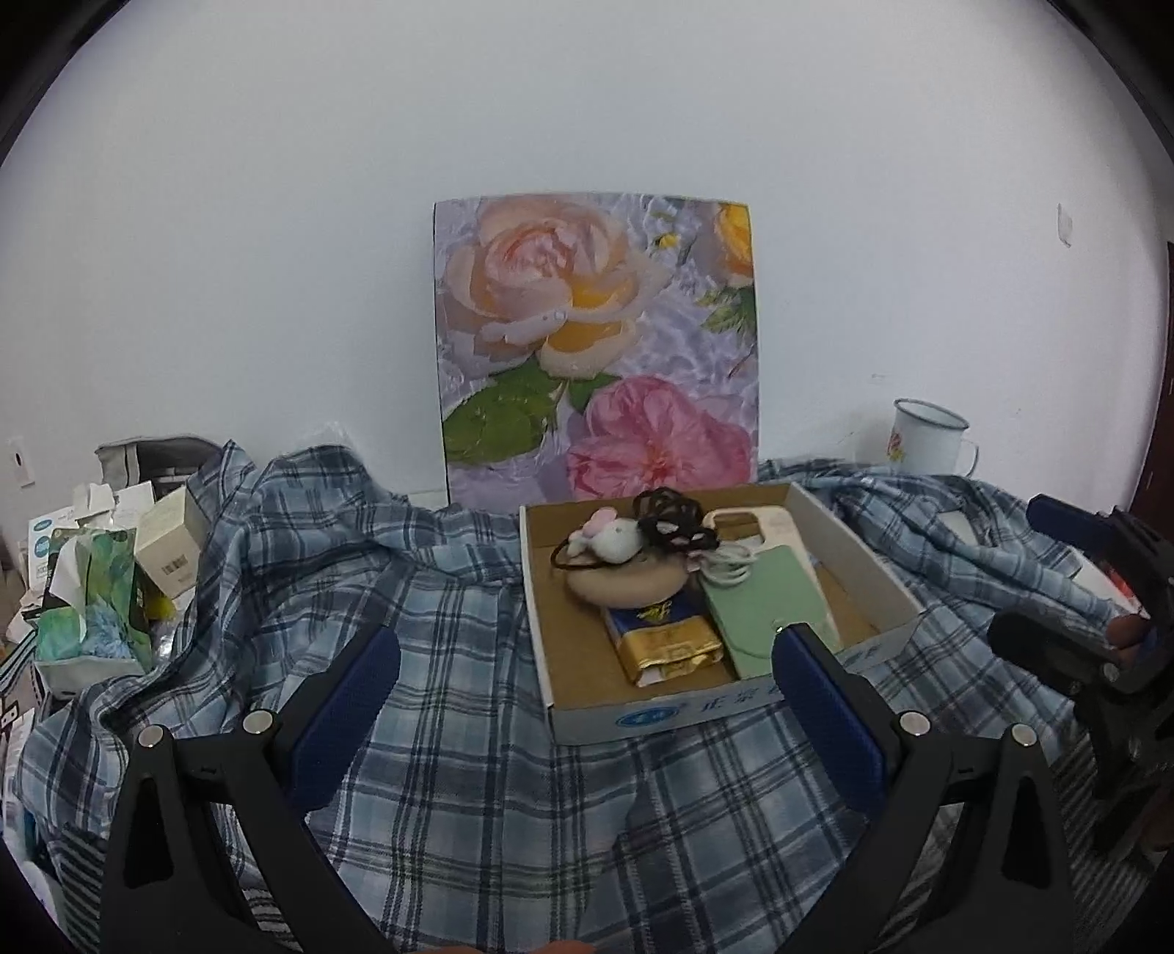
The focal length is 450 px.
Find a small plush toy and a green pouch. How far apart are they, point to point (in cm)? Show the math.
Small plush toy: pixel (609, 534), depth ≈ 27.3 cm
Green pouch: pixel (780, 594), depth ≈ 26.0 cm
Difference across the image ≈ 11.4 cm
Depth difference = 27.3 - 26.0 = 1.3 cm
Straight-line distance = sqrt(difference across the image^2 + depth difference^2) = sqrt(11.4^2 + 1.3^2) = 11.5 cm
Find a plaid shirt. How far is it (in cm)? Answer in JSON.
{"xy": [462, 829], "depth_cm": 16.1}
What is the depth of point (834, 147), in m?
0.352
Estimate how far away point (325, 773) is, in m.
0.063
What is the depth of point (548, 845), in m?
0.153
